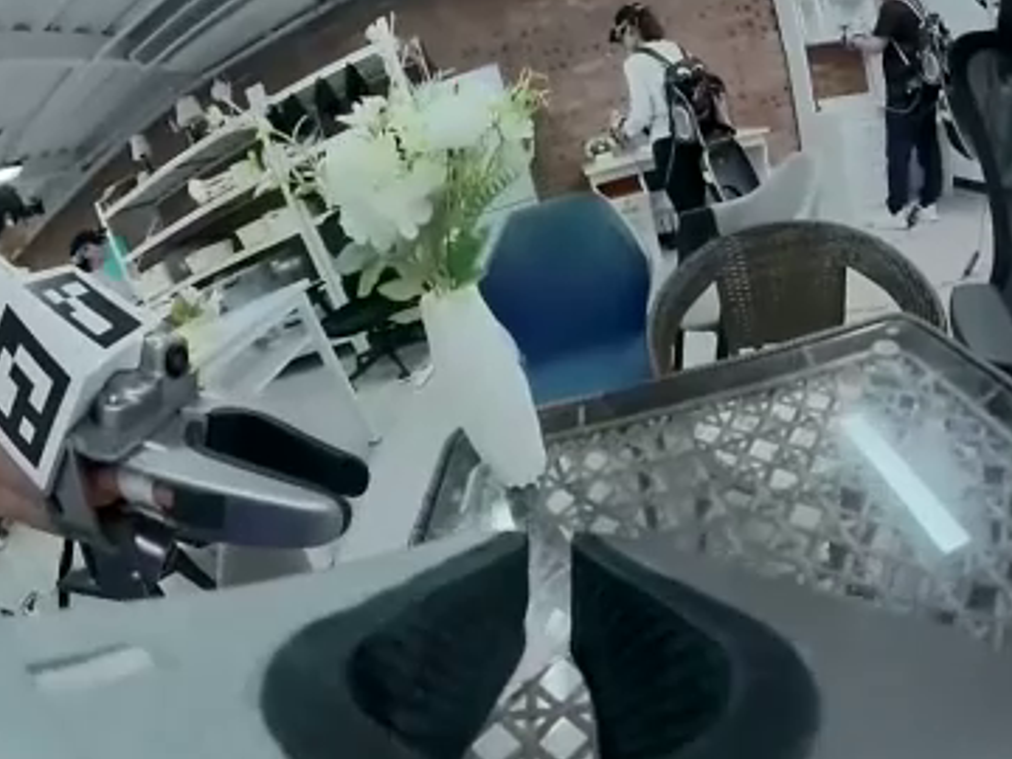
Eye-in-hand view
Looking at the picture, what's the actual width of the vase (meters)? 0.072
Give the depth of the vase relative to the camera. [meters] 0.346
